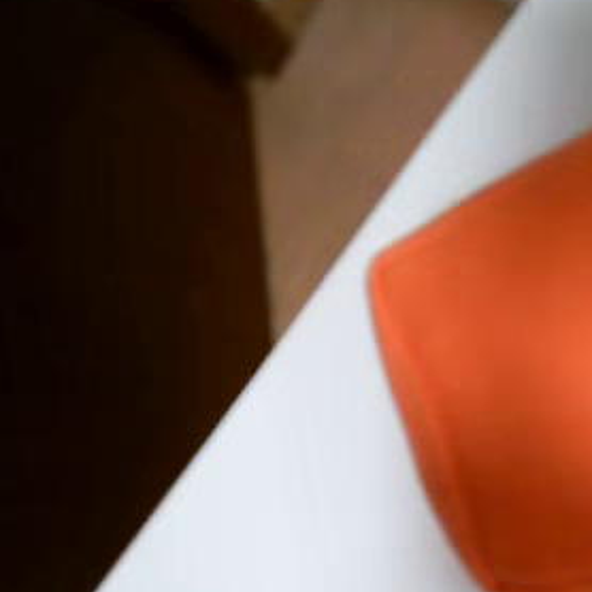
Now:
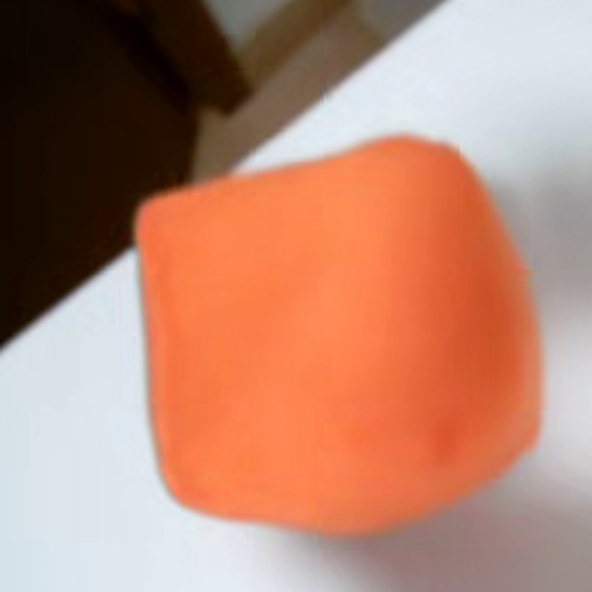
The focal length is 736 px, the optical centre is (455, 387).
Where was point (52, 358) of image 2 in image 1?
[256, 453]
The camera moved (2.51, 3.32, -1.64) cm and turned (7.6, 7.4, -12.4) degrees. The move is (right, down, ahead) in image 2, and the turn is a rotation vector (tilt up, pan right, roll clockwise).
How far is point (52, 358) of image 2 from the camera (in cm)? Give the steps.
In image 1: (256, 453)
Lens distortion: small
Without the rotation = (256, 453) rotated by (-7.6, -7.4, 12.4) degrees = (124, 500)
Parallax in y = 500 - 358 = 142 px
Pixels from centre = 500 - 387 = 113 px
Depth = (focal length * move down - pixels from centre * move ahead) / parallax = (736 * 3.32 - 113 * (-1.64)) / 142 = (2443.52 - (-185.32)) / 142 = 2628.84 / 142 = 18.5 cm
